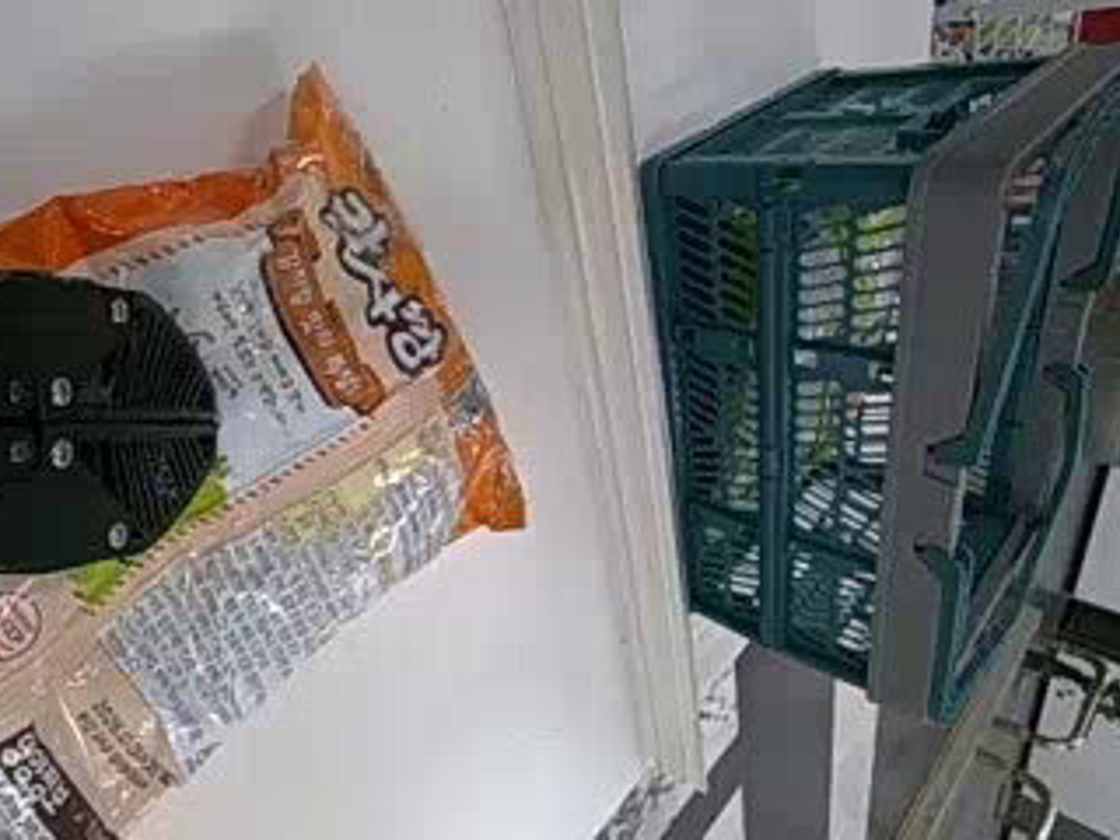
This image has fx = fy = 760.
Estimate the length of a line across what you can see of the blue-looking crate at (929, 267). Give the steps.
Actual size ≈ 33.3 cm
Opposite edges: (777, 644), (922, 67)
Size in pixels = √((922 - 777)² + (644 - 67)²) = 595 px
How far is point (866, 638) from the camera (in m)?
0.414
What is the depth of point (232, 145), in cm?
23.2
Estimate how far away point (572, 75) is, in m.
0.289
